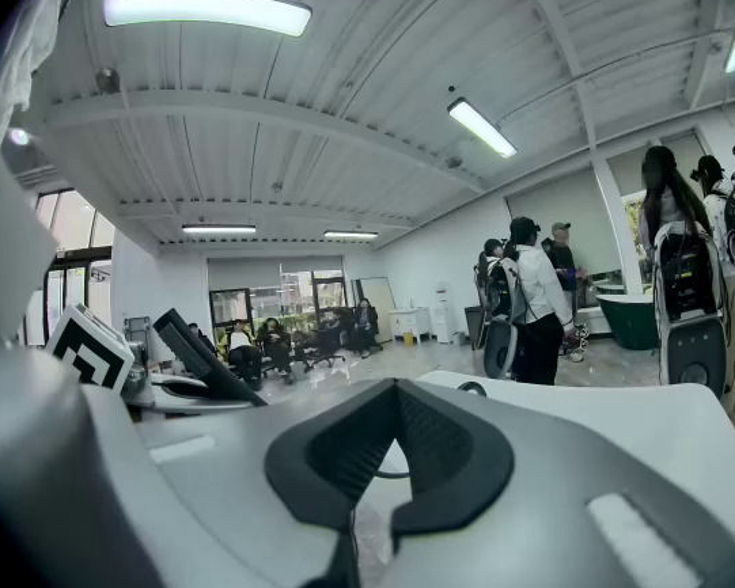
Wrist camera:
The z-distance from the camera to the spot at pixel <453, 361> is 2.84 metres.
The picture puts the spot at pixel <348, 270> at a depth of 5.15 metres.
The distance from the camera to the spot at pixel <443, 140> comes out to 1.94 metres.
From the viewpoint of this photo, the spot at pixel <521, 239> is 1.14 metres away.
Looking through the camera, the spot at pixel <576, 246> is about 2.06 metres away.
